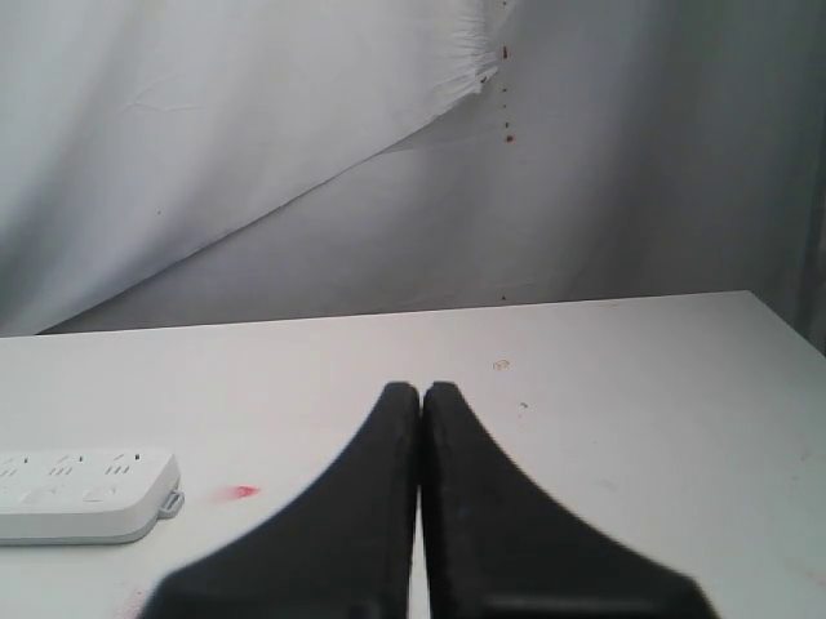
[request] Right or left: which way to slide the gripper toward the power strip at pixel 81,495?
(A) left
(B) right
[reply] (A) left
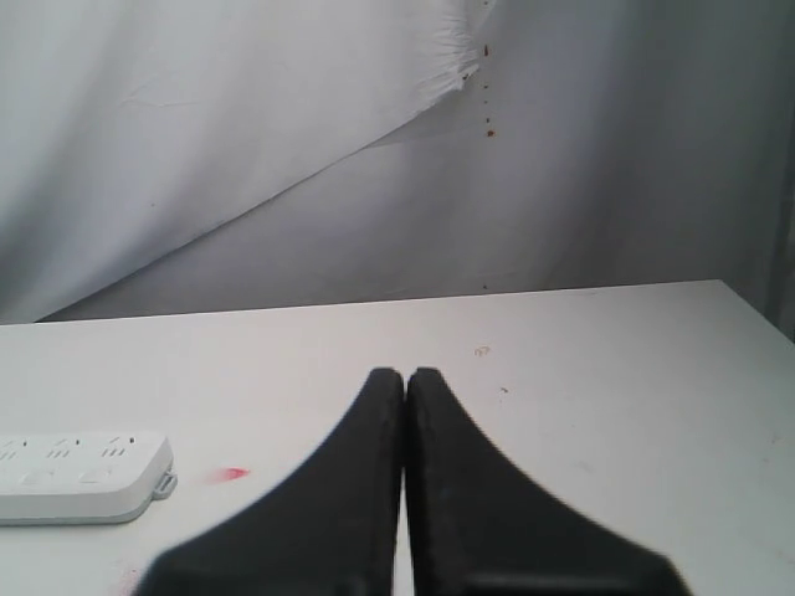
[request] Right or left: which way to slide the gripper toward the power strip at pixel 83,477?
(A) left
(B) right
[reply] (A) left
